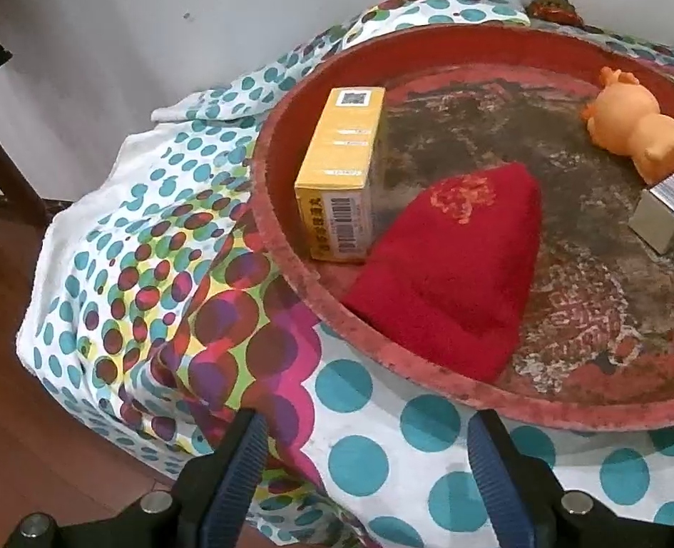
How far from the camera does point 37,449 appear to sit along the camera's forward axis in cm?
84.5

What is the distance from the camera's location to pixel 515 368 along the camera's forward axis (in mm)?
171

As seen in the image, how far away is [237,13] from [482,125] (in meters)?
0.450

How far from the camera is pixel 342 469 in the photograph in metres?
0.161

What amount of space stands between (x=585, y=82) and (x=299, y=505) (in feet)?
1.338

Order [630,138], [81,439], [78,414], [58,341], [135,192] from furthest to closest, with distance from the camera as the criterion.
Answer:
[81,439], [135,192], [78,414], [58,341], [630,138]

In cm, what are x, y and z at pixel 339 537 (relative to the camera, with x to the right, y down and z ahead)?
(-0.1, 24.3, 35.3)

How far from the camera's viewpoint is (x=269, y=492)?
0.883ft

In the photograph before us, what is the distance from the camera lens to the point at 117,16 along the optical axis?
1.919ft

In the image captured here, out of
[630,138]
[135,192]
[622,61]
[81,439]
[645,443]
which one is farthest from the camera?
[81,439]

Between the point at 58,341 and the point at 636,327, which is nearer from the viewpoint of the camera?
the point at 636,327

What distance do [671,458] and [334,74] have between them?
0.984 ft

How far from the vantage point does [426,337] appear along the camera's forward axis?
172 mm

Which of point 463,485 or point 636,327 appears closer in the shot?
point 463,485

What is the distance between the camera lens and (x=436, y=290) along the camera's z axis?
17.2 centimetres

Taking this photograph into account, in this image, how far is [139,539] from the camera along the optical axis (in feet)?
0.202

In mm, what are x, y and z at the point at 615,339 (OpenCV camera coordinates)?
(128, 29, 170)

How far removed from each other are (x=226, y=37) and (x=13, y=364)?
42.50 inches

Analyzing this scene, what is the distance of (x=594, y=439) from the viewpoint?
147mm

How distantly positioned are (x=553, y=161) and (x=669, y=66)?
262 mm

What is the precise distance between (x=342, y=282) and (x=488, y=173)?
0.086 m

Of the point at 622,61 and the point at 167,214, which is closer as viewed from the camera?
the point at 622,61

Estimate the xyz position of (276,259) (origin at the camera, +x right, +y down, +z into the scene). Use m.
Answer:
(-0.025, -0.006, 0.177)
